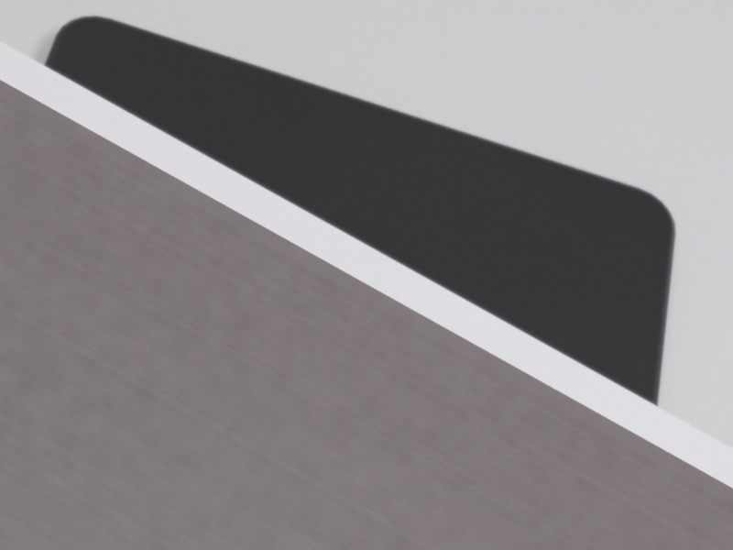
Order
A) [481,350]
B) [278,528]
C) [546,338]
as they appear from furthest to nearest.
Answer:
[546,338], [278,528], [481,350]

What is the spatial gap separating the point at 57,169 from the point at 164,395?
0.042m

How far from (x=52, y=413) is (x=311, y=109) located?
194 mm

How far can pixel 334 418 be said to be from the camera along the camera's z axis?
0.275 meters

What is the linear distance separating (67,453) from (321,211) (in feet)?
0.546

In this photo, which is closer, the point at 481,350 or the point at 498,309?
the point at 481,350

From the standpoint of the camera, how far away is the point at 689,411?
47.4cm

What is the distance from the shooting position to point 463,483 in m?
0.273

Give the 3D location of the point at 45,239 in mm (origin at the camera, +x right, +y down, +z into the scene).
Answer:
(-44, -5, 276)

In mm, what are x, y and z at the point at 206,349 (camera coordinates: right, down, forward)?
(-22, 10, 277)

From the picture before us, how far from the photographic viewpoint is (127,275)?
27.3cm

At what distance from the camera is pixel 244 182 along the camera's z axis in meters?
0.257

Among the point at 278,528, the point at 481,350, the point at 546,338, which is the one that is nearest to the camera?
the point at 481,350

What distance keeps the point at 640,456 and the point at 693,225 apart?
26.3 centimetres

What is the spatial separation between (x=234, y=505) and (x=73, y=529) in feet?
0.127

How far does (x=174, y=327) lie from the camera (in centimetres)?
27.7

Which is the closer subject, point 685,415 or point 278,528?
point 278,528

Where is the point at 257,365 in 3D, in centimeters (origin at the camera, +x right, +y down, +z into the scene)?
(-1.5, 1.2, 27.5)

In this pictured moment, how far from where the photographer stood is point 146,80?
478 millimetres

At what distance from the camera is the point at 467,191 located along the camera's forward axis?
19.06 inches

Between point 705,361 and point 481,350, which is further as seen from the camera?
point 705,361

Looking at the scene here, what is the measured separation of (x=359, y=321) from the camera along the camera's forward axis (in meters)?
0.258

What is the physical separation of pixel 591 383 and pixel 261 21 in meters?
0.274
